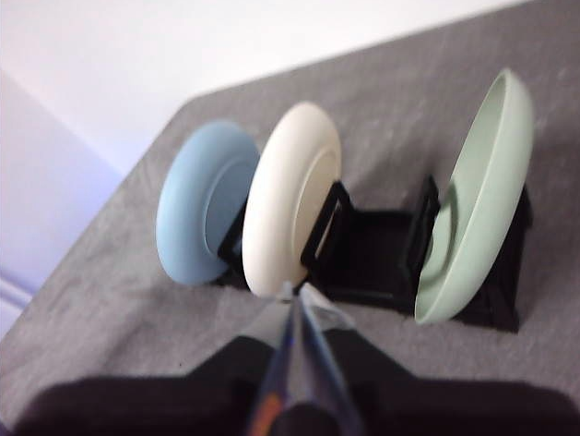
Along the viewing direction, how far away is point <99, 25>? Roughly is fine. 100 centimeters
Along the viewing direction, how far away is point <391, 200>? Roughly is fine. 49 centimeters
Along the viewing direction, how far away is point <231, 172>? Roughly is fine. 47 centimeters
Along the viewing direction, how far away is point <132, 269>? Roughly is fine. 70 centimeters
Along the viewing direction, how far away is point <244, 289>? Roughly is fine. 53 centimeters
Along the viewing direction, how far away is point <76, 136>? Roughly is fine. 146 centimeters
